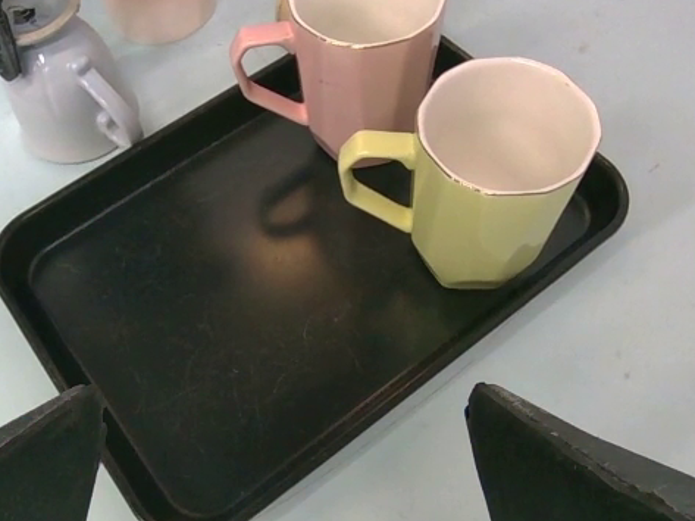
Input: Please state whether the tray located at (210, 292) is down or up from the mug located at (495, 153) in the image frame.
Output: down
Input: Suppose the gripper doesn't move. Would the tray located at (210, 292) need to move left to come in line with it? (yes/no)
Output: no
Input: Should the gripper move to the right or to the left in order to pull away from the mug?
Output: left
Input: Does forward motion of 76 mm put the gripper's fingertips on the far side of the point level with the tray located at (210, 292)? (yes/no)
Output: no
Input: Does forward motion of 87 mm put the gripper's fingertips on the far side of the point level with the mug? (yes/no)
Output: no
